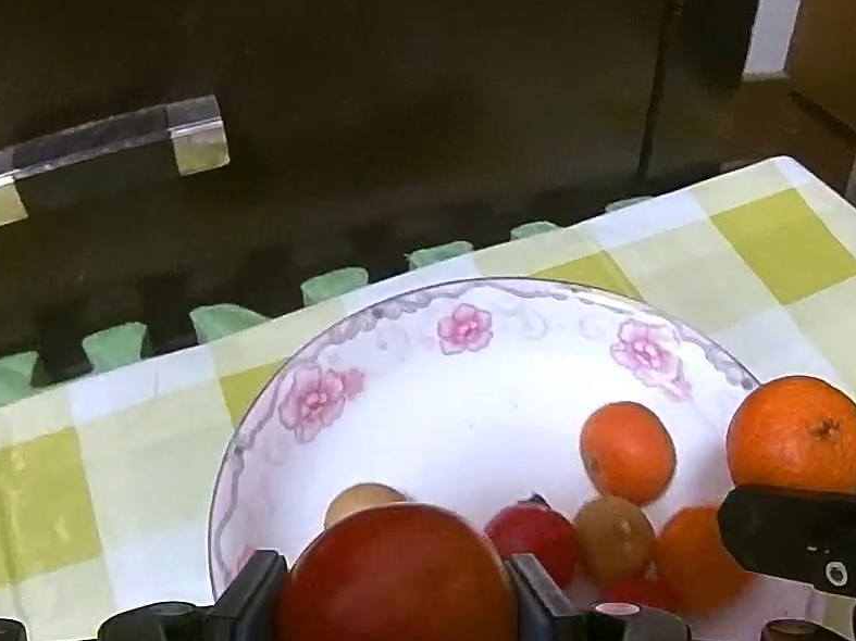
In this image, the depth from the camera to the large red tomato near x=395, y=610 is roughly 0.123 meters.
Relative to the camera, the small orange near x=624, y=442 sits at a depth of 0.240 meters.
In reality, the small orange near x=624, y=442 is 0.028 meters wide.
